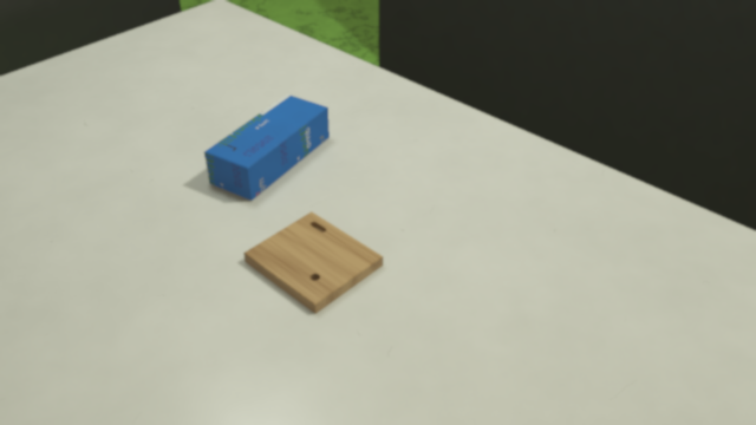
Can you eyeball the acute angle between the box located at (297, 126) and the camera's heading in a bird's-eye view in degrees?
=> Approximately 31°.
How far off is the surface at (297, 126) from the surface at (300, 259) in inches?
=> Approximately 5 inches.
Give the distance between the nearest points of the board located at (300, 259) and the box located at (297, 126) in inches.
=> Approximately 2 inches.
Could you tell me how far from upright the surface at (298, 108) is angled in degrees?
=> Approximately 90°.
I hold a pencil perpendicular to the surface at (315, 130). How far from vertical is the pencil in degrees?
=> Approximately 90°.
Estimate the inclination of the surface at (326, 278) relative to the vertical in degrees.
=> Approximately 89°.
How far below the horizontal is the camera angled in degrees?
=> Approximately 38°.
